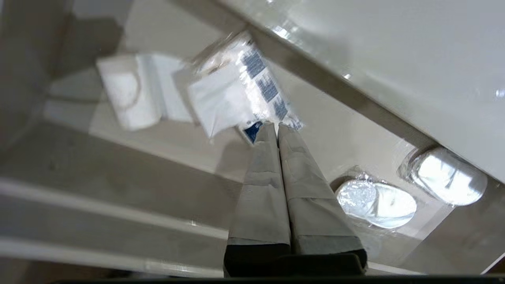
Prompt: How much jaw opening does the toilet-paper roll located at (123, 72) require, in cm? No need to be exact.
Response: ~6 cm

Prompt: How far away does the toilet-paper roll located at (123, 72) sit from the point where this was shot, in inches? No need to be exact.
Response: ~15 in

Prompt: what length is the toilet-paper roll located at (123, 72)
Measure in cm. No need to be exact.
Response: ~11 cm

